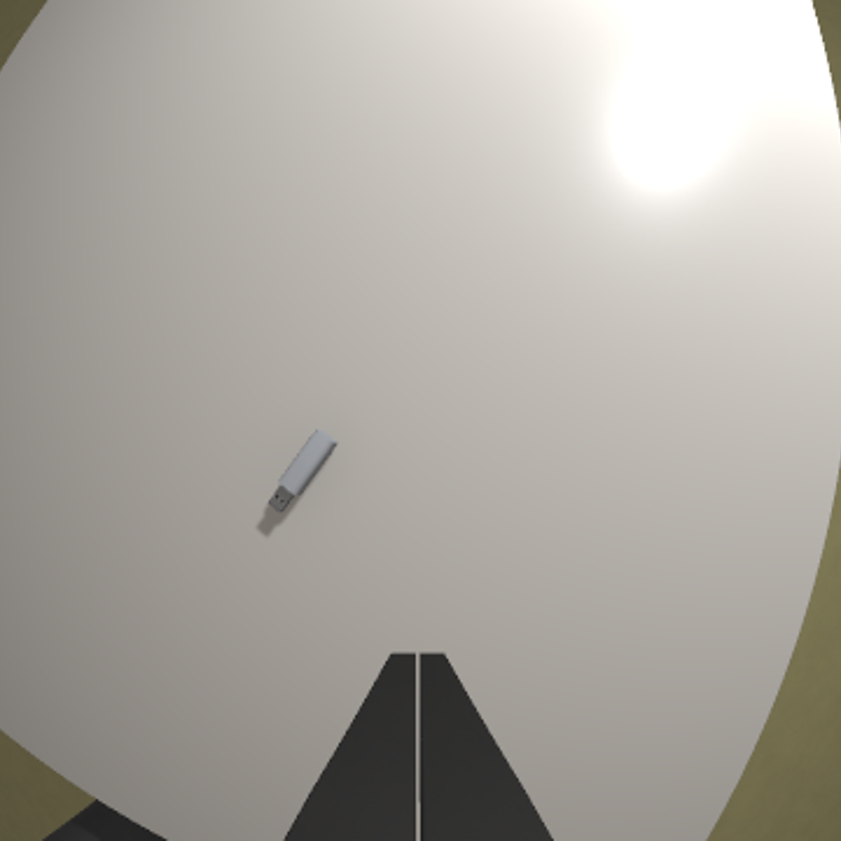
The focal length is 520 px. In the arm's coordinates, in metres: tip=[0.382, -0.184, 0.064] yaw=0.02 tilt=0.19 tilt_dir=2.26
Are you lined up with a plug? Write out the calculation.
Plug: pixel (302, 468)
Spot straight below the gripper: (443, 584)
Error right in the image ≈ -0.066 m
Error up in the image ≈ 0.057 m
Image right, in the arm's axes = (cos(yaw), sin(yaw)) = (cos(0.02), sin(0.02)) = (1.000, 0.020)
Image up, in the arm's axes = (-sin(yaw), cos(yaw)) = (-0.020, 1.000)
Move = error right * image right + error up * image up = -0.066 * (1.000, 0.020) + 0.057 * (-0.020, 1.000) = (-0.067, 0.056) m
Goal = tip + move = (0.382, -0.184) + (-0.067, 0.056) = (0.315, -0.128) m
Length of the move = sqrt((-0.067)^2 + 0.056^2) = 0.087 m
Lined up (within 0.02 m)? 0.087 >= 0.02, so no
